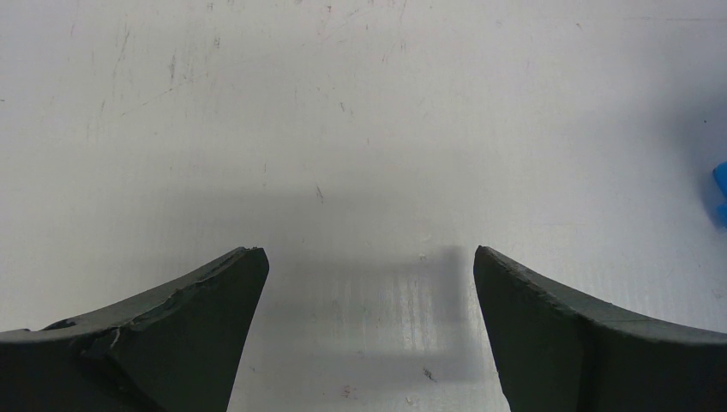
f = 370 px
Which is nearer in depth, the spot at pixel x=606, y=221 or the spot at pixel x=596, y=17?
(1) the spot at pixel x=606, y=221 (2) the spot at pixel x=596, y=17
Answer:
(1) the spot at pixel x=606, y=221
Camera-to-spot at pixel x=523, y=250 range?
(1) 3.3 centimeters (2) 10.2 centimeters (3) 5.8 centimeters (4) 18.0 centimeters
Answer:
(4) 18.0 centimeters
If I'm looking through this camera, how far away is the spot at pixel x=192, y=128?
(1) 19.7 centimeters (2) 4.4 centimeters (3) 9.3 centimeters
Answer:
(1) 19.7 centimeters
